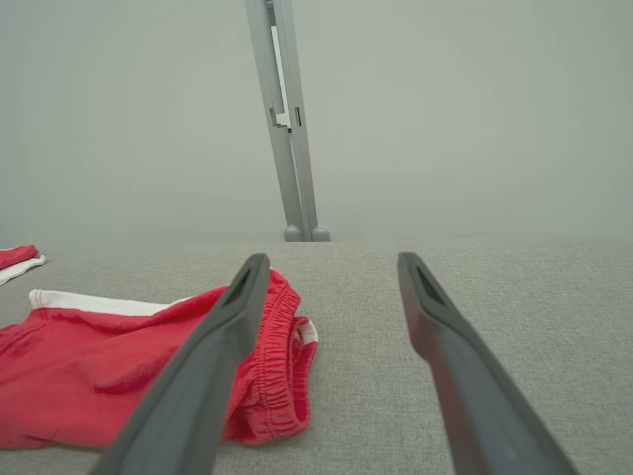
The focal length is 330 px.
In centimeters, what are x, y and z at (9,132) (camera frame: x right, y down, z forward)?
(-73.5, -25.1, 76.5)

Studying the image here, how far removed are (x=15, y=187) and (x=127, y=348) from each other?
90.6cm

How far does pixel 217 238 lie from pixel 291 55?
1.482 ft

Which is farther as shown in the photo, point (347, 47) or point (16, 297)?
point (347, 47)

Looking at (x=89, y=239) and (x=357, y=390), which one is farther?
(x=89, y=239)

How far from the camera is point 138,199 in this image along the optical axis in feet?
2.620

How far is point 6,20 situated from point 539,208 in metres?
1.146

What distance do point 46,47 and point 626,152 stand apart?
45.04 inches

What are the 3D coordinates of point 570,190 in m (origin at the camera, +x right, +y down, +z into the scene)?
(0.486, -0.090, 0.606)

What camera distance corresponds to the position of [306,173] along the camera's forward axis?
0.690 meters

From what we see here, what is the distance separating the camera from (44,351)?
281 mm

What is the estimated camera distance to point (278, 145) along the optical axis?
0.676m

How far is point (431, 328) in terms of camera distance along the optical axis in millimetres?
80

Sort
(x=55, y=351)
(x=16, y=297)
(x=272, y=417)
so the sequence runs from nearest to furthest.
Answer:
1. (x=272, y=417)
2. (x=55, y=351)
3. (x=16, y=297)

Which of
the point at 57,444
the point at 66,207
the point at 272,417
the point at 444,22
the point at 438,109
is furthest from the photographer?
the point at 66,207

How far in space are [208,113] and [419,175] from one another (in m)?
0.447

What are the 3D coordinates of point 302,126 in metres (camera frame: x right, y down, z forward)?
(-0.025, -0.218, 0.641)

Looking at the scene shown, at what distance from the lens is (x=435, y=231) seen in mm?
693

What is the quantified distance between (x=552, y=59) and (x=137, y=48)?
2.461 ft

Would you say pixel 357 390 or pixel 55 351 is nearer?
pixel 357 390

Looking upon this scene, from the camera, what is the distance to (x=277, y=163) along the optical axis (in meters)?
0.696

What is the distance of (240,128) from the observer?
2.208 feet

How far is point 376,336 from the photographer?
0.273 meters
